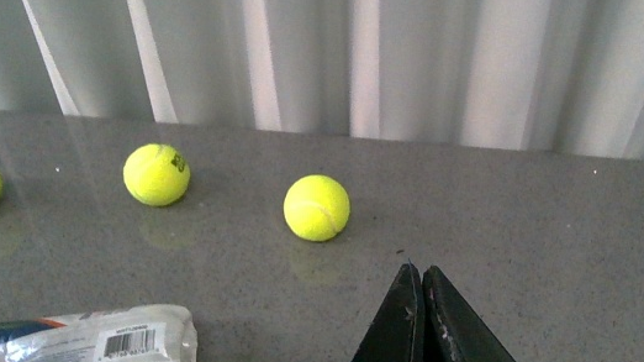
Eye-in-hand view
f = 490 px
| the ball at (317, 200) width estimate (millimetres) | 66 |
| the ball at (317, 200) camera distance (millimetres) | 483 |
